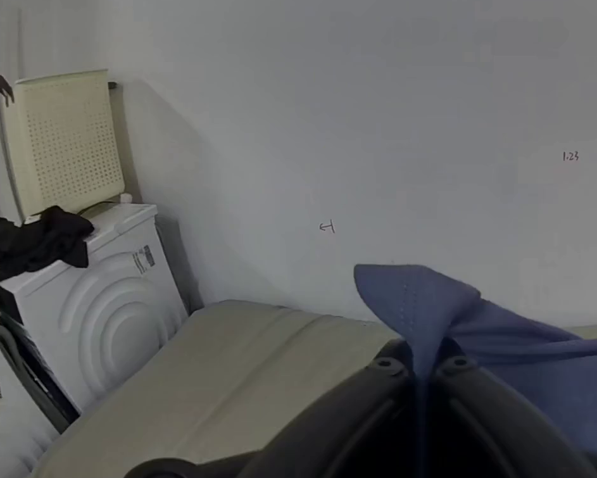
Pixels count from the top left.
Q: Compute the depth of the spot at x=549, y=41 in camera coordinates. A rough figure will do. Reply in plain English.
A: Approximately 0.54 m.
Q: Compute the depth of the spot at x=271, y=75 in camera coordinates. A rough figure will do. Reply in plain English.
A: Approximately 0.91 m.
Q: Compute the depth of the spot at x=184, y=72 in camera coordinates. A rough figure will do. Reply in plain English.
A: Approximately 1.06 m.
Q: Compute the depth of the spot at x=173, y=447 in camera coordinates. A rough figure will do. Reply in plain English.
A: Approximately 0.72 m.
